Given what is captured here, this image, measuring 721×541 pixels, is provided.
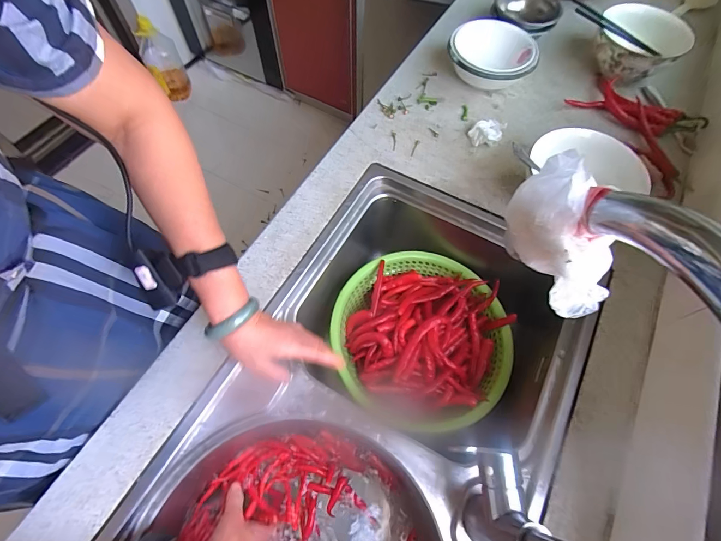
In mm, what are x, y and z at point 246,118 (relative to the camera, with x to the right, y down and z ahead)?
(-578, -771, 1821)

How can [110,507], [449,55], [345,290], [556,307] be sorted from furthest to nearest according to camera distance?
[449,55], [345,290], [110,507], [556,307]

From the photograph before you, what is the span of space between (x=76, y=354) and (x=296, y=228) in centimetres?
32.8

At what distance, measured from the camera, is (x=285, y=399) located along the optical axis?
1.584 feet

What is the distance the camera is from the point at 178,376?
0.48 m

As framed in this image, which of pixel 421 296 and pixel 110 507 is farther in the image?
pixel 421 296

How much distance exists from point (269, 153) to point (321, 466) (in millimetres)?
1490

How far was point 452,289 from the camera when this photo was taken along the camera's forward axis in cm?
66.4

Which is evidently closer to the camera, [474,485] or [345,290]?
[474,485]

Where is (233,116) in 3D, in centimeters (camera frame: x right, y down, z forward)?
(-64.0, -77.8, 182.0)

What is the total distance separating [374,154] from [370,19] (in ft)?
2.99

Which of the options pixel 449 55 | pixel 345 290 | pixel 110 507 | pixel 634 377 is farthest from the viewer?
pixel 449 55

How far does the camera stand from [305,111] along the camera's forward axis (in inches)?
72.90

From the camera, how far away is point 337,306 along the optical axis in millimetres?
646

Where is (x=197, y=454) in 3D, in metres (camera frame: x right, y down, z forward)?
(-0.207, 0.234, 0.458)

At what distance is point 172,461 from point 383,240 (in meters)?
0.53

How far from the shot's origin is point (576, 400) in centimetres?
48.2

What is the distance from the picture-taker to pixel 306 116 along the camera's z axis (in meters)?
1.83

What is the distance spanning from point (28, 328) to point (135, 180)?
16.1 cm

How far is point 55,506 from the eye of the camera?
411 mm

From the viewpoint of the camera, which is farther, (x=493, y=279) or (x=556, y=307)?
(x=493, y=279)

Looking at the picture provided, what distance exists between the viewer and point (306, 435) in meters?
0.55

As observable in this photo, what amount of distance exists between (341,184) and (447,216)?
0.19m
